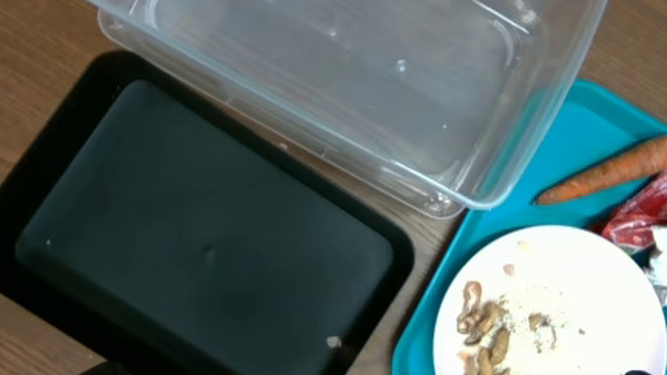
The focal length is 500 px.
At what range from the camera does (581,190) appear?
0.39m

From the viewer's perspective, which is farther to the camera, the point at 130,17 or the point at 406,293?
the point at 406,293

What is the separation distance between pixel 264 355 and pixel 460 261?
0.553 ft

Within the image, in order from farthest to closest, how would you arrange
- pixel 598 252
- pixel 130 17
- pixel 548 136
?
pixel 548 136 > pixel 598 252 > pixel 130 17

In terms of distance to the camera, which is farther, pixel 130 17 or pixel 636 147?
pixel 636 147

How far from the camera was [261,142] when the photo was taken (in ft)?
1.30

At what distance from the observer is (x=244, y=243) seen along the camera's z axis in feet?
1.28

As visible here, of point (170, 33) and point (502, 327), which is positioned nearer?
point (502, 327)

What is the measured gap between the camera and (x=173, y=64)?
1.224ft

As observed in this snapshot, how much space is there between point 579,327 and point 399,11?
292mm

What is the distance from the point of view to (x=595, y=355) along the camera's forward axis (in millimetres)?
377

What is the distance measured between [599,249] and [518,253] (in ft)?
0.21

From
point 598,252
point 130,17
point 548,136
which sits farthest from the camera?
point 548,136

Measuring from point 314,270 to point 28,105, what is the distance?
250 millimetres

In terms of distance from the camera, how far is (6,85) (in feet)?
1.32

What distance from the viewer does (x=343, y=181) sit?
1.311ft

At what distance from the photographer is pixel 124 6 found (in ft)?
1.31

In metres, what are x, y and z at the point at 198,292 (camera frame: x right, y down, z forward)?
(-0.102, 0.080, 0.387)

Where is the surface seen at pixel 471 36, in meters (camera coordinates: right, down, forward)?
(0.114, -0.124, 0.408)

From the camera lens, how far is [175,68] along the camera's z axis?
1.254 feet

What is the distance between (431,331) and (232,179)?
0.20 metres

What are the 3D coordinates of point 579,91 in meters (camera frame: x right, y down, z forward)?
(0.202, -0.079, 0.398)

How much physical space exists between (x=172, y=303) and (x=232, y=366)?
0.07 metres
